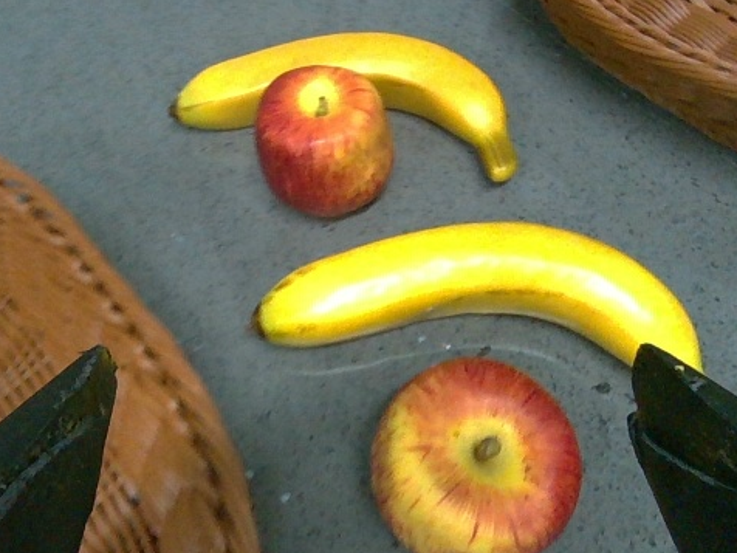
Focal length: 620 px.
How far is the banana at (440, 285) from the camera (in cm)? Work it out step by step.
True size ~ 16.2 cm
Opposite edges: (287, 277), (677, 299)
Size in the image = sqrt((677 - 287)**2 + (299 - 277)**2) = 391 px
Depth = focal length * true size / size in the image = 620 * 16.2 / 391 = 25.7 cm
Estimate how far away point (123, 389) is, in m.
0.229
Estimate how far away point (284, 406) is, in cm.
26.9
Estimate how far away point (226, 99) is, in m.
0.343
